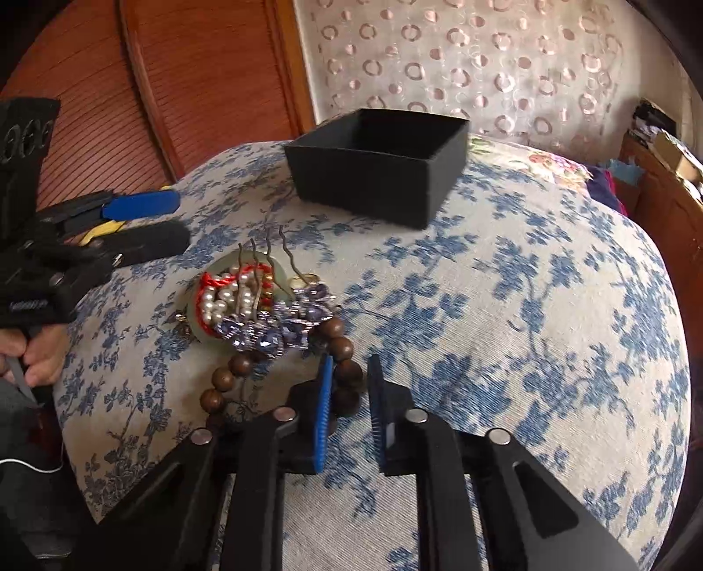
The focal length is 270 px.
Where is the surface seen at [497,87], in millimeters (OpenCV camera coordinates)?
(990, -1407, 1204)

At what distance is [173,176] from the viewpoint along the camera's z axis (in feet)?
2.45

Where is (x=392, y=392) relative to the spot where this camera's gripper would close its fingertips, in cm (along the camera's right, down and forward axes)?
(1.4, -0.3, -3.9)

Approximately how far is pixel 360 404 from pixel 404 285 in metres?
0.08

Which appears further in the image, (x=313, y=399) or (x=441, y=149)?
(x=441, y=149)

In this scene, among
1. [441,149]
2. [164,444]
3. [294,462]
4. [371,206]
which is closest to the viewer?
[294,462]

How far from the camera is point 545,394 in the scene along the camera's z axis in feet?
0.34

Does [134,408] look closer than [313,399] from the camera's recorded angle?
No

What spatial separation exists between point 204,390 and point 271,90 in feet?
4.40

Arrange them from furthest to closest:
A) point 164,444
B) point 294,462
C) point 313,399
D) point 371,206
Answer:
point 371,206 > point 164,444 > point 313,399 > point 294,462

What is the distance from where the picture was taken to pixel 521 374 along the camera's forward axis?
0.12 m

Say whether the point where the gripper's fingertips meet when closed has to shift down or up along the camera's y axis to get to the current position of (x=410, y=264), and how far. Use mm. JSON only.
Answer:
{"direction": "up", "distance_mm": 57}

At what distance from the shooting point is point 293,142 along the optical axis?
20.2 cm

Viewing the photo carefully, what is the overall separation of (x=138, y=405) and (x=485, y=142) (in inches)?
53.92

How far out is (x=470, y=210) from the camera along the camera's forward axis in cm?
20.1

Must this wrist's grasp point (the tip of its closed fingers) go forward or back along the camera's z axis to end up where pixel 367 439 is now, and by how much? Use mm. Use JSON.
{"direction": "back", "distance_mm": 20}

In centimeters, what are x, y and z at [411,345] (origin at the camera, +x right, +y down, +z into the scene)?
(3.2, 2.5, 13.6)

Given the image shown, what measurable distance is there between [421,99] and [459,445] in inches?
84.83

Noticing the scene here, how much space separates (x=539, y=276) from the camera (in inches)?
5.90

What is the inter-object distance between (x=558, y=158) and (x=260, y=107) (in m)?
1.39

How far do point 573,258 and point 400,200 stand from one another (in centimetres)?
14.4

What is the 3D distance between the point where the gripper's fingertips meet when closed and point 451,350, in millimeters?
52

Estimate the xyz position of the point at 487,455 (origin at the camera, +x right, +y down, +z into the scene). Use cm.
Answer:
(3.9, 4.5, 6.0)

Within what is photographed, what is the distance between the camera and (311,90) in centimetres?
180.4

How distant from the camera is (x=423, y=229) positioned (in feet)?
0.63

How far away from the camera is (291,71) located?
38.42 inches

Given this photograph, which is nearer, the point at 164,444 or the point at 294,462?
the point at 294,462
